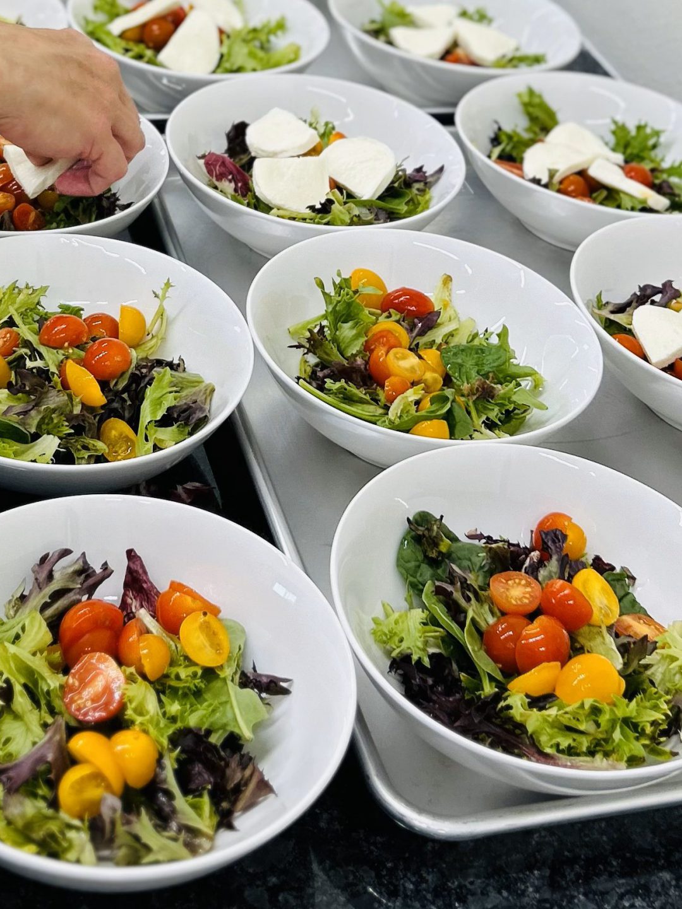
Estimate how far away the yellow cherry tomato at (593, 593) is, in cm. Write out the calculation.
Endpoints: (584, 568), (610, 625)
Actual span ≈ 3.5 cm
Span in pixels = sqrt((610 - 584)^2 + (625 - 568)^2) = 63 px
Focal length ≈ 1750 px
Depth = focal length * actual span / span in pixels = 1750 * 3.5 / 63 = 97.2 cm
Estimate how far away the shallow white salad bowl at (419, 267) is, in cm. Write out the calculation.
Endpoints: (255, 347), (599, 347)
Actual span ≈ 22.9 cm
Span in pixels = 599 - 255 = 344 px
Depth = focal length * actual span / span in pixels = 1750 * 22.9 / 344 = 116.5 cm
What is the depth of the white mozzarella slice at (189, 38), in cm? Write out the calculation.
Endpoints: (209, 13), (168, 68)
Actual span ≈ 5.5 cm
Span in pixels = sqrt((209 - 168)^2 + (68 - 13)^2) = 69 px
Depth = focal length * actual span / span in pixels = 1750 * 5.5 / 69 = 139.5 cm
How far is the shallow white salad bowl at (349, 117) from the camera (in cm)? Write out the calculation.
Endpoints: (182, 180), (449, 135)
Actual span ≈ 20.7 cm
Span in pixels = sqrt((449 - 182)^2 + (180 - 135)^2) = 271 px
Depth = focal length * actual span / span in pixels = 1750 * 20.7 / 271 = 133.7 cm
